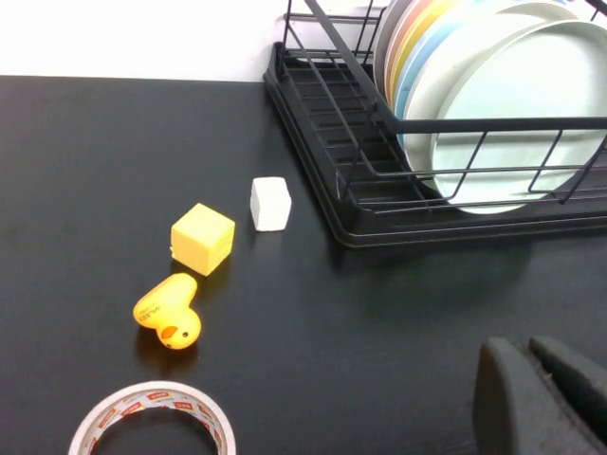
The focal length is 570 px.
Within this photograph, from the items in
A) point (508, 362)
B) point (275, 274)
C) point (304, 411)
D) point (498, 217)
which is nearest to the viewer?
point (508, 362)

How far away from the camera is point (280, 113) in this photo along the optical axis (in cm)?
66.6

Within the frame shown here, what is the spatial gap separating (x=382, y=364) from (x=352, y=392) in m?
0.037

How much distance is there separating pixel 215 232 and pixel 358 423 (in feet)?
0.590

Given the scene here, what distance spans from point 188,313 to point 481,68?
1.002ft

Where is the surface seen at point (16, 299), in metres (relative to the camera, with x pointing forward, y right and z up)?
(0.424, -0.208, -0.048)

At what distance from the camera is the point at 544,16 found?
496mm

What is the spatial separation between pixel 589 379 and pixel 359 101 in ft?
2.107

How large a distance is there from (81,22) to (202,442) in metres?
0.465

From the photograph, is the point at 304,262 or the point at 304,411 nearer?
the point at 304,411

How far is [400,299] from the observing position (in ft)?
1.598

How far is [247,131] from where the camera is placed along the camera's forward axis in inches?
24.95

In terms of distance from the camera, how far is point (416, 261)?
0.525 m

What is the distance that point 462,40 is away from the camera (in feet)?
1.594

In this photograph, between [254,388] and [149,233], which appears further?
[149,233]

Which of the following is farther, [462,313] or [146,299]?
[462,313]

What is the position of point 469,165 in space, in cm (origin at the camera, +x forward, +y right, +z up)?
(52.2, 15.3, 6.3)

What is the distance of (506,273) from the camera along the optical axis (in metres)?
0.533

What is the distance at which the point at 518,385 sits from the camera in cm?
9.0

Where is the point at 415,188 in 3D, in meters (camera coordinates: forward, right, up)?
(0.563, 0.114, 0.046)

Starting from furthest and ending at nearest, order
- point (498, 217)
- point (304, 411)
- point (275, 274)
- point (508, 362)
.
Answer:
point (498, 217), point (275, 274), point (304, 411), point (508, 362)

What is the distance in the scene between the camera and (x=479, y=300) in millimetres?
500

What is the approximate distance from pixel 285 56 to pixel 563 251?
395mm
